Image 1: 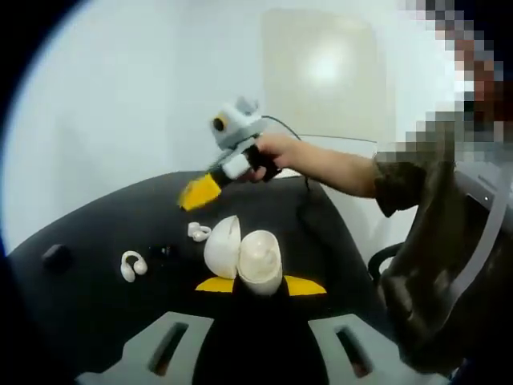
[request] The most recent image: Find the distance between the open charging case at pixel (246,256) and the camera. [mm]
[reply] 93
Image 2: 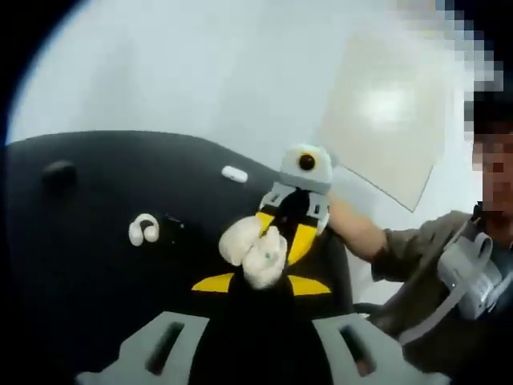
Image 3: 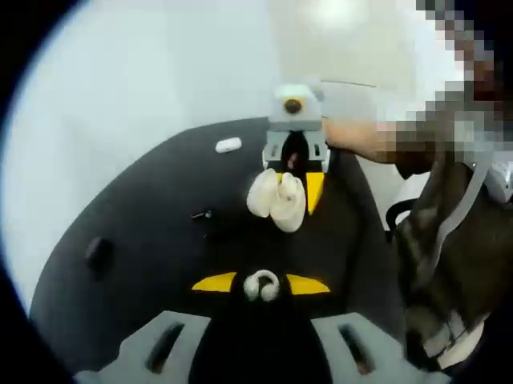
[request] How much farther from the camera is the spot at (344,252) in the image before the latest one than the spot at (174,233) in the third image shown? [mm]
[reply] 75
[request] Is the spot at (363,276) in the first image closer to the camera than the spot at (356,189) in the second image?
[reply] yep
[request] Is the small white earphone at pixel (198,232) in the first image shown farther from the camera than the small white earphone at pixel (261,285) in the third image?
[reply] yep
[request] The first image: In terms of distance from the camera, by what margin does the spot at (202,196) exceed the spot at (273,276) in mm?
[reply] 99
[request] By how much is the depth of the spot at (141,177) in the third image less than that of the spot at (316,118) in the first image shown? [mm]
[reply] 242
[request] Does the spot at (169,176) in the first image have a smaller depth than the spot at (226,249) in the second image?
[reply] nope
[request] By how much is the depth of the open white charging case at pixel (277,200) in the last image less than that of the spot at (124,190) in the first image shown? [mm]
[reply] 266
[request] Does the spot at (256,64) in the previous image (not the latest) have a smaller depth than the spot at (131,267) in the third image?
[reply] nope
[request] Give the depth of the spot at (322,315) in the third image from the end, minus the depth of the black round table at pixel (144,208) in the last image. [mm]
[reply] -170
